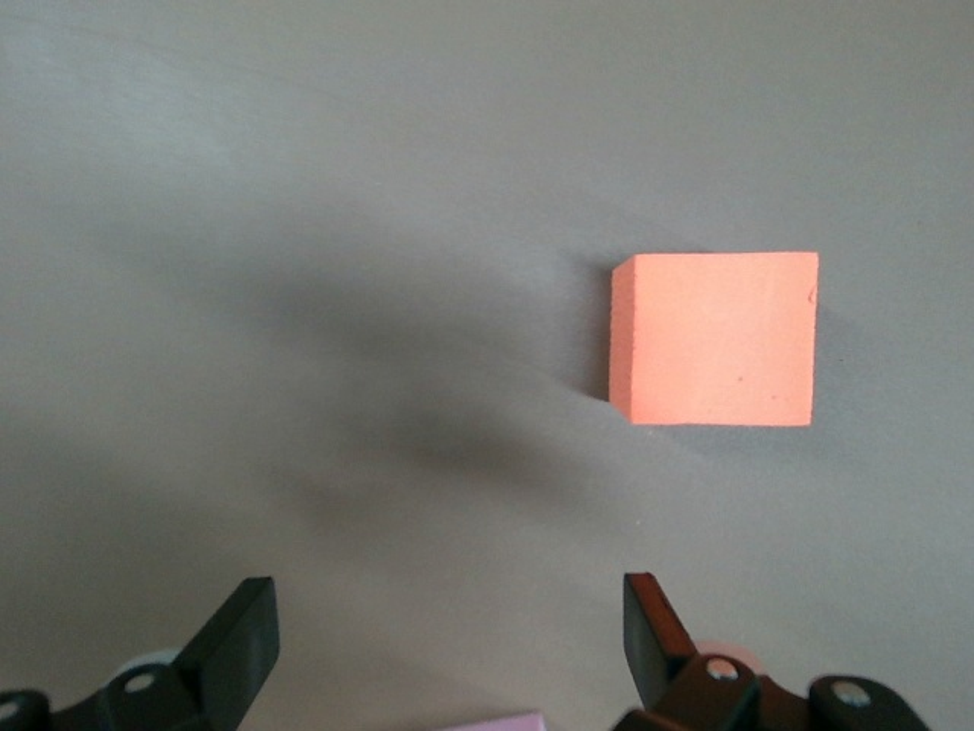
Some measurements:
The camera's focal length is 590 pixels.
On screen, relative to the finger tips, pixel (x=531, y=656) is lower.
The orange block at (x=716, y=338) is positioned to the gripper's right.
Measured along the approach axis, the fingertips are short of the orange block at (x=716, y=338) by 46 mm.
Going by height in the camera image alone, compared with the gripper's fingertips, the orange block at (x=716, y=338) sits higher.
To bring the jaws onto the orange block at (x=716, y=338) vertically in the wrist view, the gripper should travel 65 mm up.
